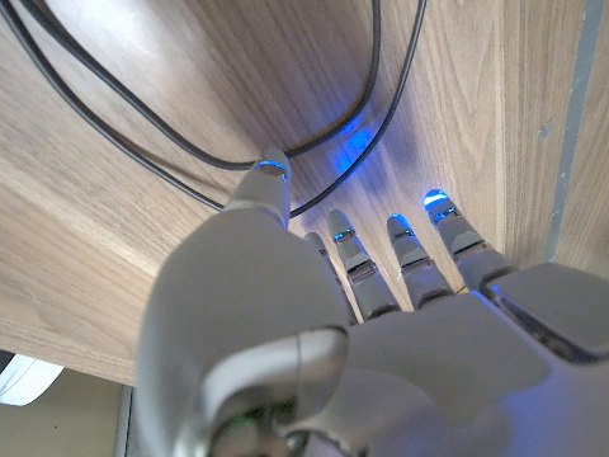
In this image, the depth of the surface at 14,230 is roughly 6 inches.
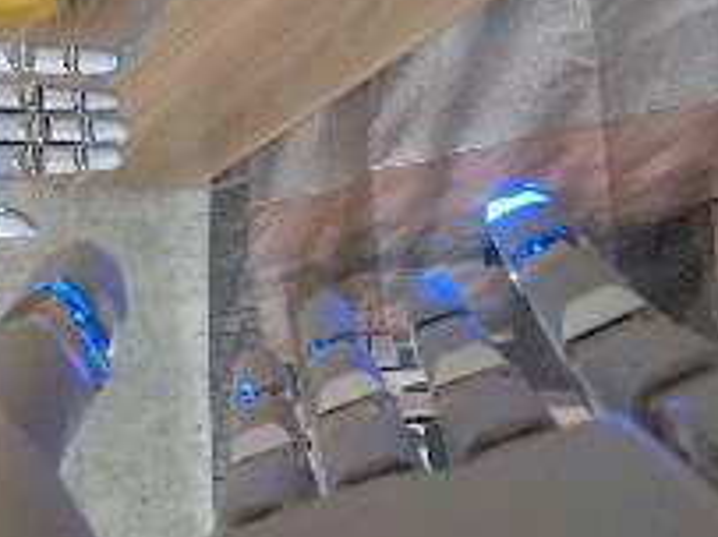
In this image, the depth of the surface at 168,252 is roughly 42 inches.
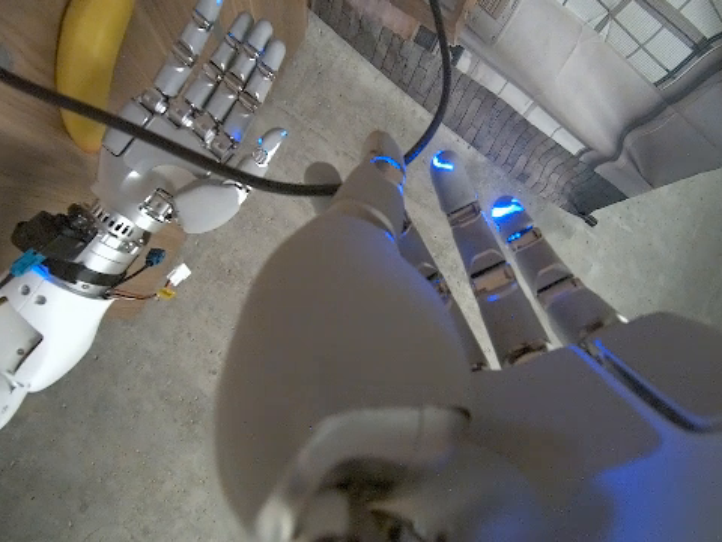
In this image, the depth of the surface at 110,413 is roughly 29 inches.
